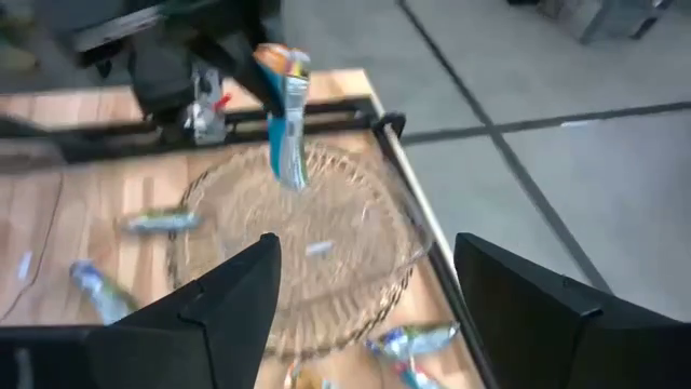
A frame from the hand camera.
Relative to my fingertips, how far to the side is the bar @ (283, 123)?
0.050m left
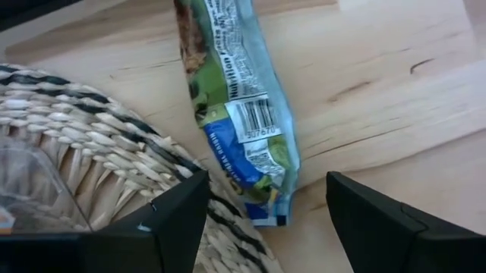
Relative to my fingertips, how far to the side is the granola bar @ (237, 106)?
0.013m left
